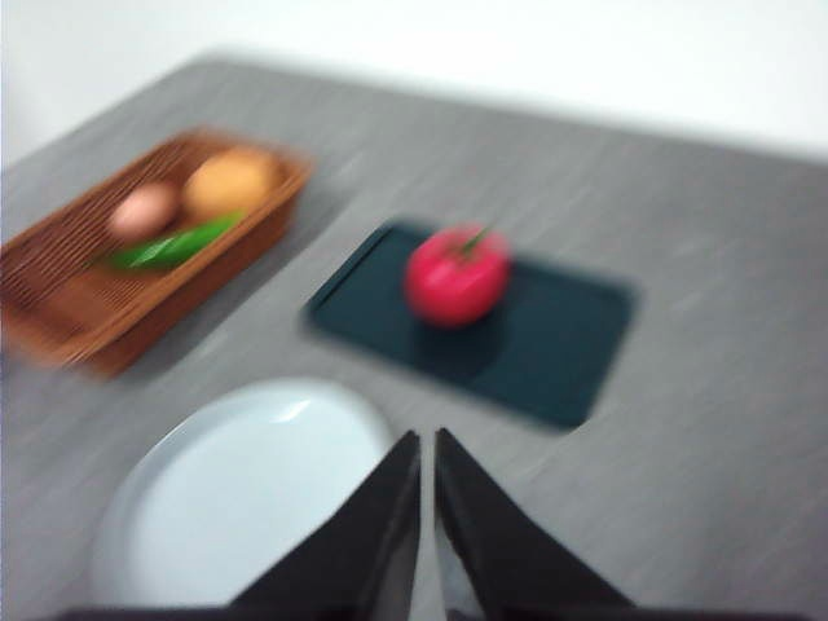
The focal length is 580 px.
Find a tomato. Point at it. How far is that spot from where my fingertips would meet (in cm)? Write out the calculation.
Where the fingertips would meet: at (429, 448), depth ≈ 12.3 cm
Tomato: at (458, 271), depth ≈ 46.1 cm
Ahead = object depth - fingertip depth = 46.1 - 12.3 = 33.8 cm
Right of the fingertips ≈ 2.6 cm
Down from the fingertips ≈ -6.0 cm
Distance = √(ahead² + right² + down²) = √(33.8² + 2.6² + (-6.0)²) = 34.4 cm
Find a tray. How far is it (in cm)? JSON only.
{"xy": [70, 311], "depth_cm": 55.3}
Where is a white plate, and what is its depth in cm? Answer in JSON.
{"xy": [263, 465], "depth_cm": 42.3}
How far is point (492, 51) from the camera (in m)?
0.74
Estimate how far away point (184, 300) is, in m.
0.52
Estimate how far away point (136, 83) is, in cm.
106.6
